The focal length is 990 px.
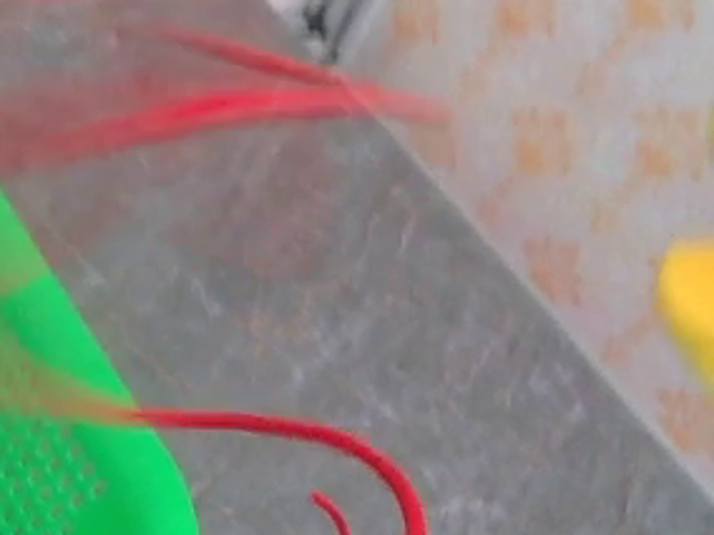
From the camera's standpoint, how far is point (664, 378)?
2.240 ft

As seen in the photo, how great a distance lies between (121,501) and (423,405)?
25.3 centimetres

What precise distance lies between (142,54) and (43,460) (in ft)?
1.189

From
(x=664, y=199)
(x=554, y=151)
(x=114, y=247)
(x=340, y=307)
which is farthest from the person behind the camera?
(x=554, y=151)

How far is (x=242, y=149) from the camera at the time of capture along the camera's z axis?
59.8 centimetres

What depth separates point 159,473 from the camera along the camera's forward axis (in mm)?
292

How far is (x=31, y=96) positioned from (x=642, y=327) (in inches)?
16.61

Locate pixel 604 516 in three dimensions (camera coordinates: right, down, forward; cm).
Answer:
(13.3, 13.4, 52.7)

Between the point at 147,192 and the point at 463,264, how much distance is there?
0.676 feet

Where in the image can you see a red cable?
(411,518)

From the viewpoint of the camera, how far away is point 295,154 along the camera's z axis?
62.0 centimetres

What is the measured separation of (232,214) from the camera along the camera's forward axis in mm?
552

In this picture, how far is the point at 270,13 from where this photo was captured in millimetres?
729

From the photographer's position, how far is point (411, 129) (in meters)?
0.788

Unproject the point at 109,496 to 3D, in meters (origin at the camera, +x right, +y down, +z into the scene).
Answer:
(-0.076, 0.070, 0.293)

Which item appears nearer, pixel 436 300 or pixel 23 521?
pixel 23 521

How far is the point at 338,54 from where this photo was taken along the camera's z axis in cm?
80.6

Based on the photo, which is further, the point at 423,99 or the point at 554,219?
the point at 423,99
